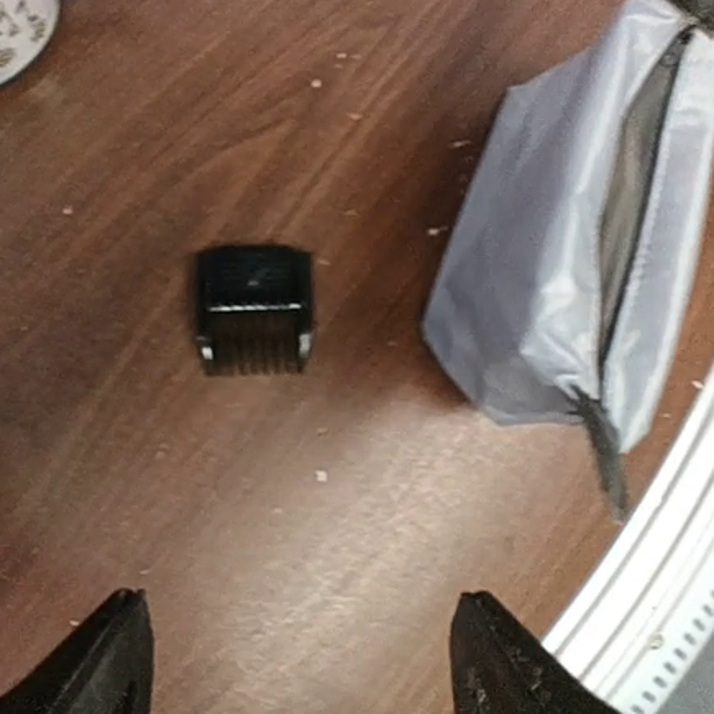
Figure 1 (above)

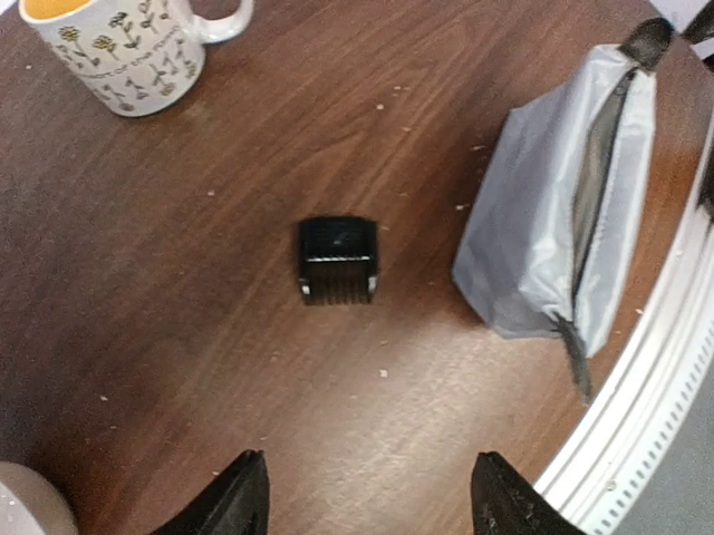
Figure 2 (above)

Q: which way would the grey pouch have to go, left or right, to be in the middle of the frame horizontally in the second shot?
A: left
